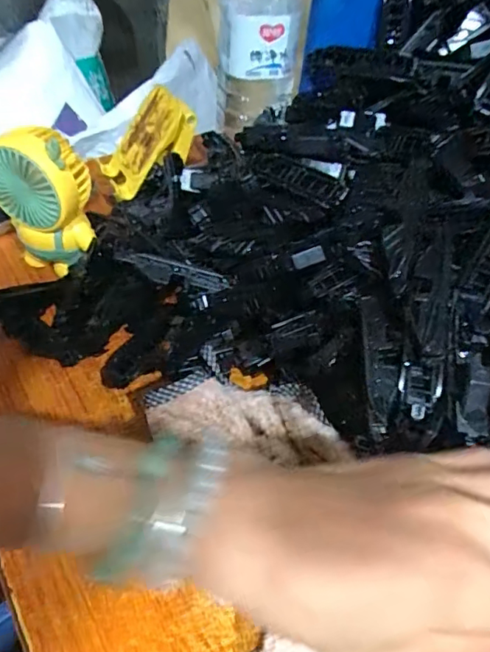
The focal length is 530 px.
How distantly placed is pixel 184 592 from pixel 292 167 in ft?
0.833

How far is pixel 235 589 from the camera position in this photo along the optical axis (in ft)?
0.562

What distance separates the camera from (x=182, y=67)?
774 mm

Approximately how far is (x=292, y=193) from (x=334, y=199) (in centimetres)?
3.3

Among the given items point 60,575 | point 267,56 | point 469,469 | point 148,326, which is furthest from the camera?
point 267,56

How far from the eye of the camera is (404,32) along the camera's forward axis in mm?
402

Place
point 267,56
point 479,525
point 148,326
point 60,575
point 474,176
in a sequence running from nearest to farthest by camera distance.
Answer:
1. point 479,525
2. point 60,575
3. point 474,176
4. point 148,326
5. point 267,56

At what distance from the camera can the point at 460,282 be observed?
287 mm

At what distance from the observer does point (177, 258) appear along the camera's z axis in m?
0.358

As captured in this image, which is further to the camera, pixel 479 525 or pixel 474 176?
pixel 474 176

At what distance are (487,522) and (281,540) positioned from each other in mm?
67

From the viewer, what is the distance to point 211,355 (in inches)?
12.84

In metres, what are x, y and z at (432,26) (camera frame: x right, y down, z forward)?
(0.141, -0.227, 0.392)

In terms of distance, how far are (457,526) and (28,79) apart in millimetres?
918

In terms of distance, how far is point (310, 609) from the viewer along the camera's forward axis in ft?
0.542

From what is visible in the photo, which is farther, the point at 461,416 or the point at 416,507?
the point at 461,416

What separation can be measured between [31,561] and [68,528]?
8.9 centimetres

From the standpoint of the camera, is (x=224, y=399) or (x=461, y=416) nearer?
(x=461, y=416)

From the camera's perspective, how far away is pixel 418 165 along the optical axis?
0.968 ft

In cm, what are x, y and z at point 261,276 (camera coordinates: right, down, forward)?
(1.1, -3.4, 35.3)

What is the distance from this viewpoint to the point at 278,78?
0.449 meters

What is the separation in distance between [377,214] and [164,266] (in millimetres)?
143

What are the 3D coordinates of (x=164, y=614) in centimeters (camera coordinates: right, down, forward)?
(-3.8, 13.5, 24.9)
